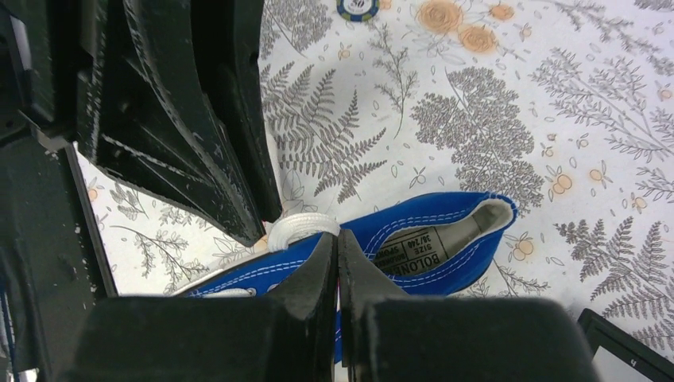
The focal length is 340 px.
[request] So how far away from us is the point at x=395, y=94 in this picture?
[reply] 28.4 cm.
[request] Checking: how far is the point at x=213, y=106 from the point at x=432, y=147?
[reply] 17.4 cm.
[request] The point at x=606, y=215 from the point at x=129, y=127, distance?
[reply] 29.9 cm.
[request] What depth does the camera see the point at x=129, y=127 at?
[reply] 14.4 cm.
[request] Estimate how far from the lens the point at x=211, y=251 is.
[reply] 25.1 cm.
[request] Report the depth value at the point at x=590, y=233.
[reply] 23.9 cm.
